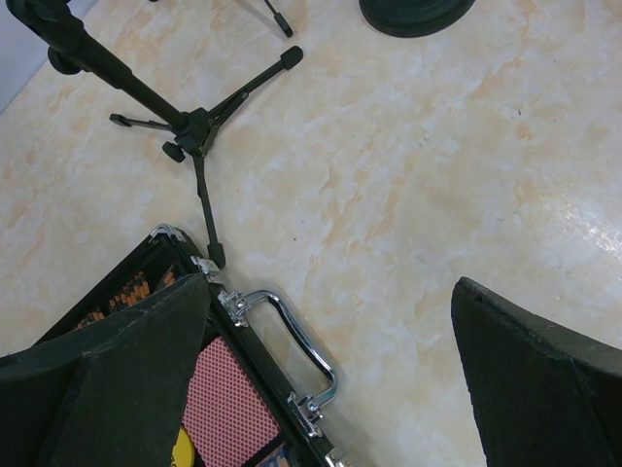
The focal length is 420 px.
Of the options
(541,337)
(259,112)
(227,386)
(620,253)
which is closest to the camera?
(541,337)

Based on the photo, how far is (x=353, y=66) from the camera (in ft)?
1.243

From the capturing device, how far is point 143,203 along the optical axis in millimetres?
422

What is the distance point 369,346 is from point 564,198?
0.180 metres

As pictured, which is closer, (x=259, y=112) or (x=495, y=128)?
(x=495, y=128)

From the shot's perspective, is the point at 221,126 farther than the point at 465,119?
Yes

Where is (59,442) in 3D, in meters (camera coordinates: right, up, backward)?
(-0.042, -0.035, -0.070)

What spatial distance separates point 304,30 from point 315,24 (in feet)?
0.038

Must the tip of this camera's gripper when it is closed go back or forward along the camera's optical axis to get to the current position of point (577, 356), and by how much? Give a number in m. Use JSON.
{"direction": "back", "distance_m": 0.073}

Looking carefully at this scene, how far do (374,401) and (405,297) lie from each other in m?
0.080

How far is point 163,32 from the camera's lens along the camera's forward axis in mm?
467

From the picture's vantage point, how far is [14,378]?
2.44 inches

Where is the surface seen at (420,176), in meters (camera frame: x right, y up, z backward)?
(0.088, 0.046, -0.336)

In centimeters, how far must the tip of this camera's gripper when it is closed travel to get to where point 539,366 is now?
7.8

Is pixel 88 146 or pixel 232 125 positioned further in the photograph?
pixel 88 146

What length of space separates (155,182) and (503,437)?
0.394 m

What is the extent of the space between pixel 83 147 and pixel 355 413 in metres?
0.396

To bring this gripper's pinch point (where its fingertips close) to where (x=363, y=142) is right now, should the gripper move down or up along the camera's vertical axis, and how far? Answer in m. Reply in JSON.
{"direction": "up", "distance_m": 0.097}

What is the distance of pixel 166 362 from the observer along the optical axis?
0.375ft

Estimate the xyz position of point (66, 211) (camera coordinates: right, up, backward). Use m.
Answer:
(-0.260, 0.023, -0.453)

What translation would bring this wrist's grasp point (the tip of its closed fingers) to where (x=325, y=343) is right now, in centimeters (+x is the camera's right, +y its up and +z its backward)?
(0.6, -6.8, -18.2)

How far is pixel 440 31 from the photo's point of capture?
35.9 centimetres

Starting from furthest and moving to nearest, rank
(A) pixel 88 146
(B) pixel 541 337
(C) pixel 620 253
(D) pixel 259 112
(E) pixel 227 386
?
1. (A) pixel 88 146
2. (D) pixel 259 112
3. (E) pixel 227 386
4. (C) pixel 620 253
5. (B) pixel 541 337

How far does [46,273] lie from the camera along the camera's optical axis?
1.454ft

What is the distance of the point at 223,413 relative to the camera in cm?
32.0

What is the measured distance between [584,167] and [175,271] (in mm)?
324

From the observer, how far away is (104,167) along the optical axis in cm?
45.0
